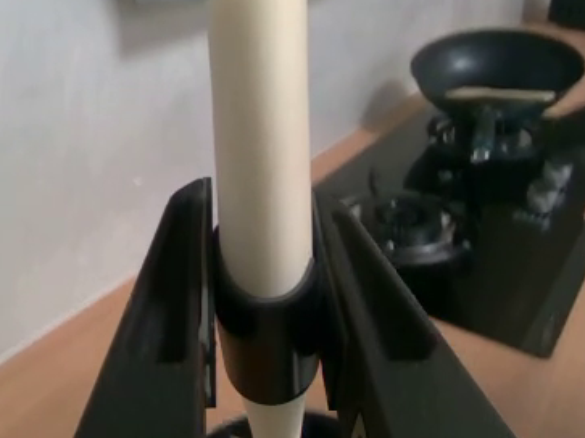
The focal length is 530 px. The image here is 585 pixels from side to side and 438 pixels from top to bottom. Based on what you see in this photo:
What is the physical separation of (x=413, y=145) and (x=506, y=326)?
517 mm

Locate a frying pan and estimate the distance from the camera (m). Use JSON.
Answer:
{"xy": [497, 71], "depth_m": 1.102}

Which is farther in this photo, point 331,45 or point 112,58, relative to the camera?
point 331,45

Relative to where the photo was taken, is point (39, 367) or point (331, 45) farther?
point (331, 45)

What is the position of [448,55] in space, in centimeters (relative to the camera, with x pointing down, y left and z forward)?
(-33.0, -30.8, 110.2)

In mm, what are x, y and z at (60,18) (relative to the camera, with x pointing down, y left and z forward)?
(-221, 254, 543)

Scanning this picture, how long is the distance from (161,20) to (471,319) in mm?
530

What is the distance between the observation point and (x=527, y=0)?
180.9 centimetres

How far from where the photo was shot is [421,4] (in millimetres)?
1212

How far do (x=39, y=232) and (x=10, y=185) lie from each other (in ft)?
0.239

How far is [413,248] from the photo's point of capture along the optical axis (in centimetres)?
71.8

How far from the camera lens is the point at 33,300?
610 millimetres

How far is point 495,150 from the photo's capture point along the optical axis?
0.883 metres

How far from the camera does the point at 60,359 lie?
57.3 cm

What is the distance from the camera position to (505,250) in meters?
0.736

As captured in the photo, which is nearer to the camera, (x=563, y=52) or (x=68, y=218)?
(x=68, y=218)

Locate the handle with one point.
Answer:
[260, 79]

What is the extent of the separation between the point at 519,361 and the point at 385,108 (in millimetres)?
748

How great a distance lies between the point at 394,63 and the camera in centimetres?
119.6
